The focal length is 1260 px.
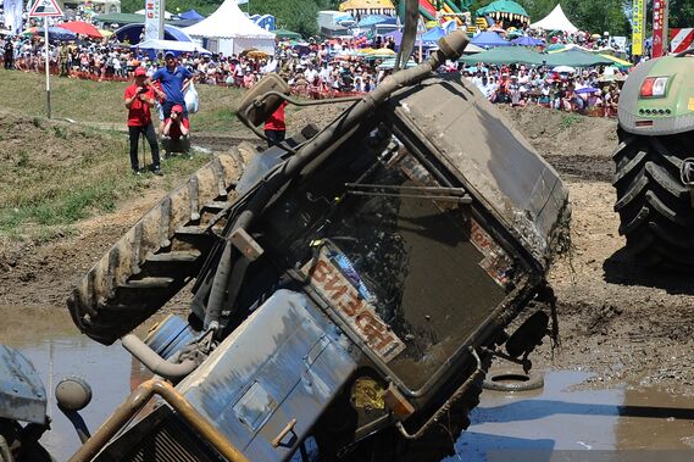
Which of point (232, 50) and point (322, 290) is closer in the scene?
point (322, 290)

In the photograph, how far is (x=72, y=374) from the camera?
30.8ft

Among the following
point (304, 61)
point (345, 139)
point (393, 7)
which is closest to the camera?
point (345, 139)

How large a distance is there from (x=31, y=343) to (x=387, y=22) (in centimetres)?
4002

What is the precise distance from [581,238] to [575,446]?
4.95 metres

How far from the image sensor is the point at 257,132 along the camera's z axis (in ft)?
18.1

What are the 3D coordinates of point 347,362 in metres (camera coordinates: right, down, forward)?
(0.01, 0.55, 5.34)

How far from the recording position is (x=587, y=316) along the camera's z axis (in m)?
10.2

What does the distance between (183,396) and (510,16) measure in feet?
163

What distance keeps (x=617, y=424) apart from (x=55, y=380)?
4026 mm

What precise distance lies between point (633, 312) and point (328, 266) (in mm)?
5194

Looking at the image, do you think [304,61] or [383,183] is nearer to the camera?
[383,183]

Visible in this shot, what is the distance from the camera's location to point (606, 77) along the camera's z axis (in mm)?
32293

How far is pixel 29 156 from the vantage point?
15.9 m

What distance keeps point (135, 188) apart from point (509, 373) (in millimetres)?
6894

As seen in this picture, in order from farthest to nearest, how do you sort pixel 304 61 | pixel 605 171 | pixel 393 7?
pixel 393 7, pixel 304 61, pixel 605 171

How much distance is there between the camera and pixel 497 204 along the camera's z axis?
5.40m

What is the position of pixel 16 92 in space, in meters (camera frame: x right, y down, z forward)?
(-8.08, -3.46, 31.98)

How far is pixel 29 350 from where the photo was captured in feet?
33.6

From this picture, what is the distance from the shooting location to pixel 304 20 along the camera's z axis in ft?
224

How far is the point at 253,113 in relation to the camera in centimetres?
534

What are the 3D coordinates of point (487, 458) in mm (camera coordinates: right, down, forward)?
(833, 1343, 7490)

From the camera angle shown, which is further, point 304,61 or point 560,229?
point 304,61
